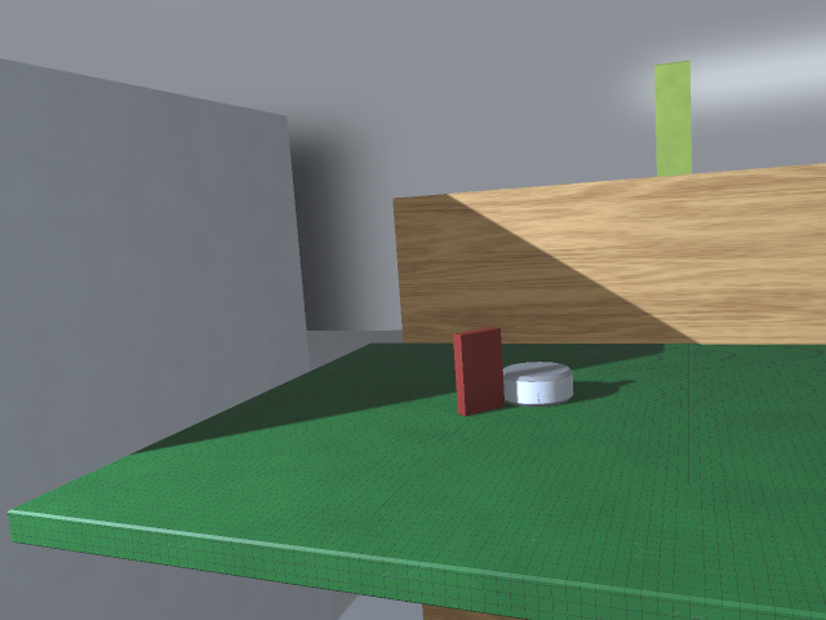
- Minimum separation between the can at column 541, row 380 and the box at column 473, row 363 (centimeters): 0.7
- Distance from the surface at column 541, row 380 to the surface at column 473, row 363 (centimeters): 8.1
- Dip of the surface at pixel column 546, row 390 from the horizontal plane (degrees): 90
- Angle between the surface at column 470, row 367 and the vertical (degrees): 0
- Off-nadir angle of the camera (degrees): 82
